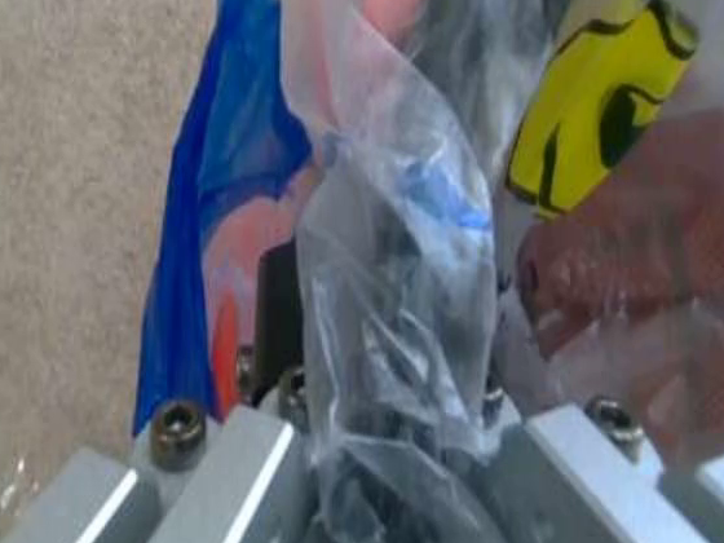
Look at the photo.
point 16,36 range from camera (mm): 354
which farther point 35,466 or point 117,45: point 117,45
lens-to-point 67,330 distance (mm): 348
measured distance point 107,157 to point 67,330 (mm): 83
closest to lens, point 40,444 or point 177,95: point 40,444
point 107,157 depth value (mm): 372
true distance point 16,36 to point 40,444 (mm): 181
